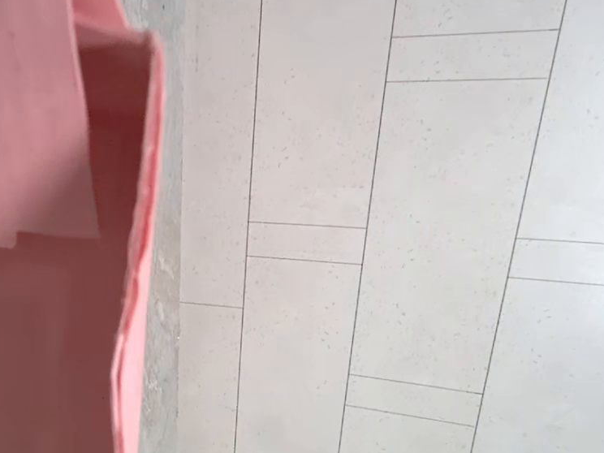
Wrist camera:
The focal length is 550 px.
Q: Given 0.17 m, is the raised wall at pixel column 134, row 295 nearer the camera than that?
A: yes
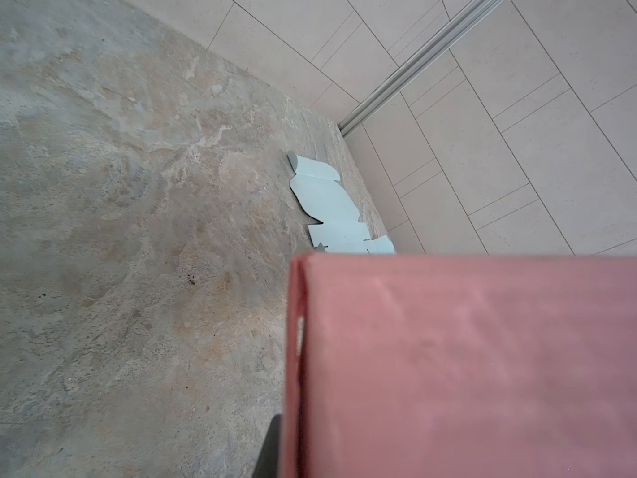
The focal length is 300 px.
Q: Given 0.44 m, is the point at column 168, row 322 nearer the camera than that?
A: yes
